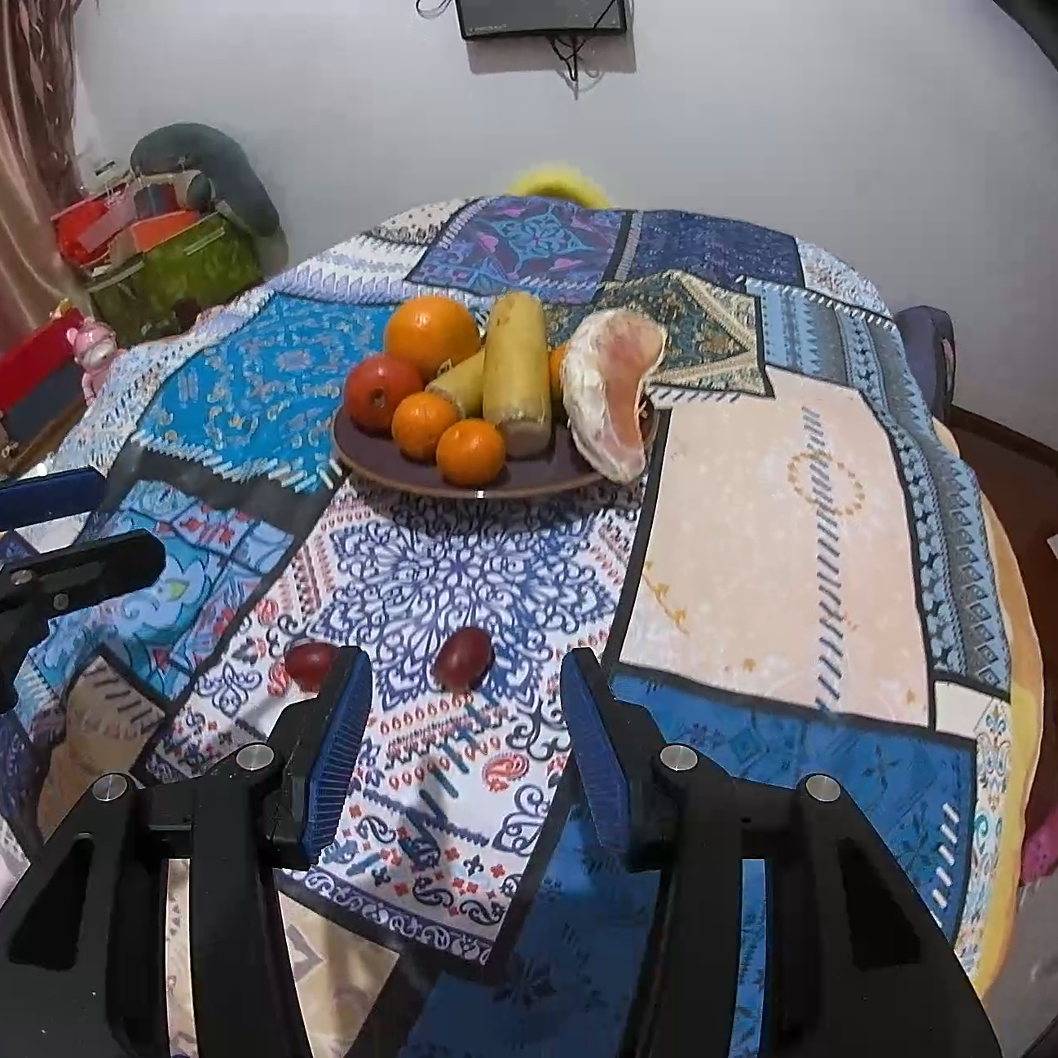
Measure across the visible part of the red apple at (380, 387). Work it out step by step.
Actual size ~ 4.7 cm
Edges: (355, 425), (400, 359)
Apparent size = sqrt((400 - 355)**2 + (425 - 359)**2) = 80 px
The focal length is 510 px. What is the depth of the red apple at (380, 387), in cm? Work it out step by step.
Distance from the camera = focal length * actual size / apparent size = 510 * 4.7 / 80 = 30.0 cm
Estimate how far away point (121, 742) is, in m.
0.183
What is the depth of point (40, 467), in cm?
59.3
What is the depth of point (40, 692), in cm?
21.2
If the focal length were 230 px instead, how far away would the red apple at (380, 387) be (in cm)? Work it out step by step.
Distance from the camera = focal length * actual size / apparent size = 230 * 4.7 / 80 = 13.5 cm
